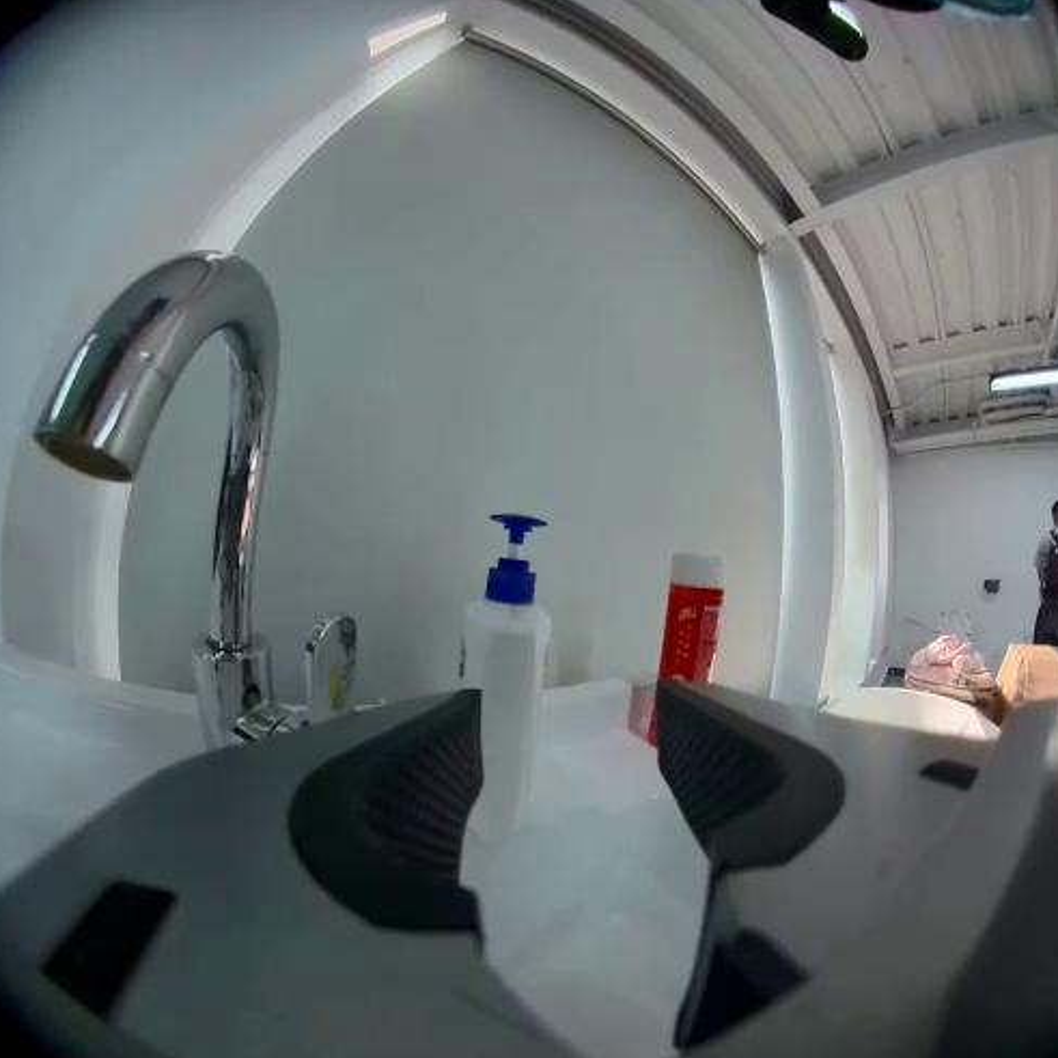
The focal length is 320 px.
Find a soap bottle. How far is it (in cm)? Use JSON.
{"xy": [509, 671], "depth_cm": 15.7}
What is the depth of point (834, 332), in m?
1.59
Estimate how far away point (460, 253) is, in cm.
40.0
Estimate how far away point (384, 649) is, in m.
0.34
